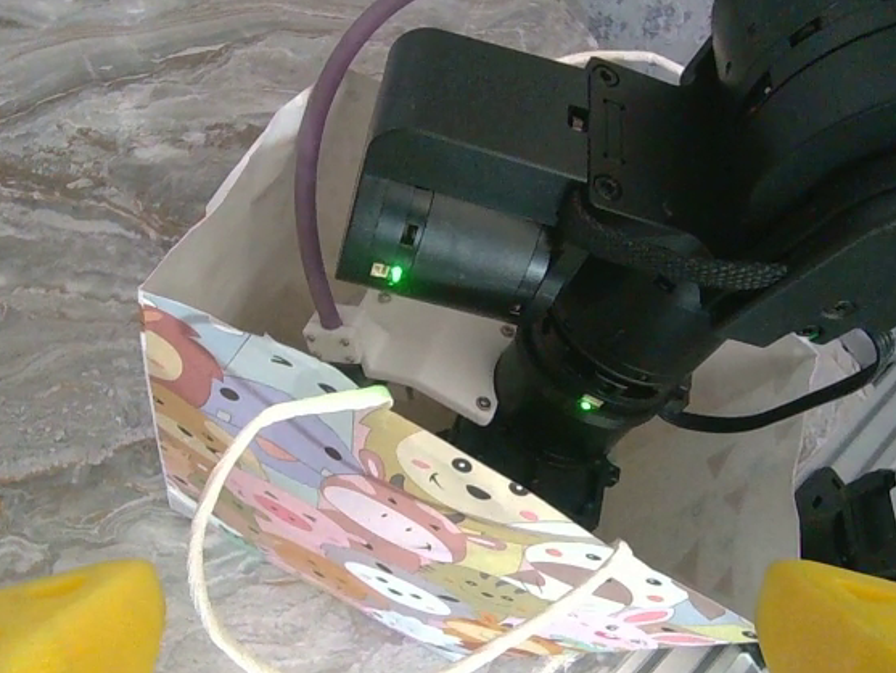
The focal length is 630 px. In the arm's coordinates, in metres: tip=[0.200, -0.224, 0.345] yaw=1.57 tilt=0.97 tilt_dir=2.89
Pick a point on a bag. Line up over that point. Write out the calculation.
Bag: at (411, 519)
Where the gripper would land: (266, 661)
Error right in the picture ≈ 0.027 m
Error up in the picture ≈ 0.041 m
Picture right, in the arm's axes = (cos(yaw), sin(yaw)) = (cos(1.57), sin(1.57)) = (0.001, 1.000)
Picture up, in the arm's axes = (-sin(yaw), cos(yaw)) = (-1.000, 0.001)
Move = error right · picture right + error up · picture up = 0.027 · (0.001, 1.000) + 0.041 · (-1.000, 0.001) = (-0.041, 0.027) m
Target = tip + move = (0.200, -0.224) + (-0.041, 0.027) = (0.159, -0.197) m
Length of the move = √((-0.041)² + 0.027²) = 0.049 m
Lined up already (within 0.02 m)? 0.049 ≥ 0.02, so no
